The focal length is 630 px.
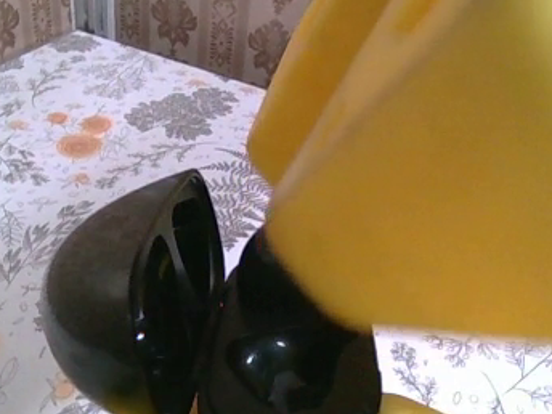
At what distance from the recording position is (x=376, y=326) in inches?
2.39

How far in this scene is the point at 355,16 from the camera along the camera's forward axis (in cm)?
9.4

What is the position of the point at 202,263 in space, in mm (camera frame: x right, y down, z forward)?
(-11, 8, 91)

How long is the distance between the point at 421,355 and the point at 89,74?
474mm

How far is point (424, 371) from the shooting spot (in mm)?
414

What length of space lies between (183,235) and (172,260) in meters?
0.012

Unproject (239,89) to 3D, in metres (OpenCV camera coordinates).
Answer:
(-0.041, -0.133, 0.707)

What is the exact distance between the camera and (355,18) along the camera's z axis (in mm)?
94

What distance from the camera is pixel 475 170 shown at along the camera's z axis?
0.043m

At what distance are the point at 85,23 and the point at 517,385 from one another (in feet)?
2.258

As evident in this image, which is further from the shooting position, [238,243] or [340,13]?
[238,243]

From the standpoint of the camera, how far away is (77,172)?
0.544m

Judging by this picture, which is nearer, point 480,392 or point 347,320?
point 347,320

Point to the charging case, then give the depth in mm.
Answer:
(283, 379), 72 mm

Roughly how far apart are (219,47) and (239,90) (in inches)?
4.49

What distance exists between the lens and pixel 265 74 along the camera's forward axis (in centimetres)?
78.2

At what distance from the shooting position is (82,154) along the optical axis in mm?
566

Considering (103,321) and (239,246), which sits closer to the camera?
(103,321)
